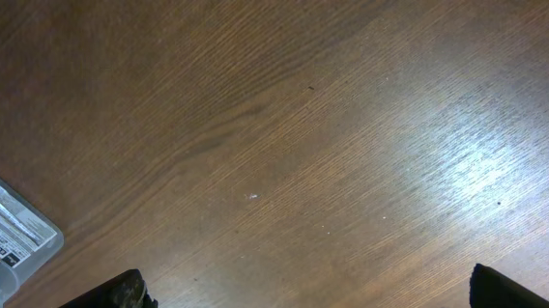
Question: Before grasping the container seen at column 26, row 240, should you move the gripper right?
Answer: No

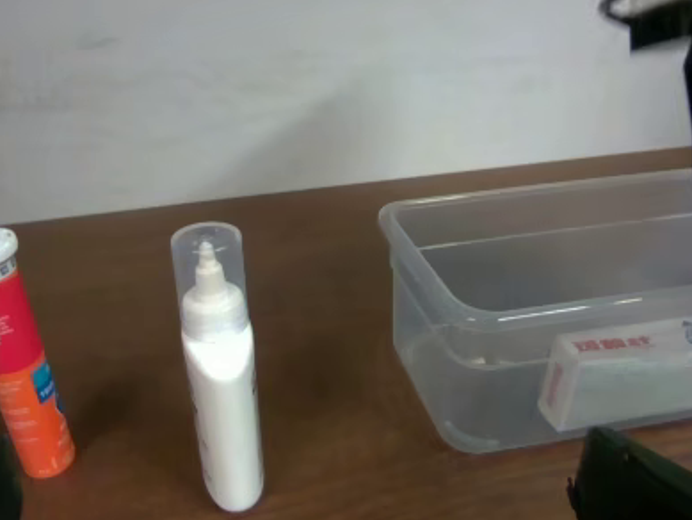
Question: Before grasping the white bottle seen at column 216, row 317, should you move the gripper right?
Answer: No

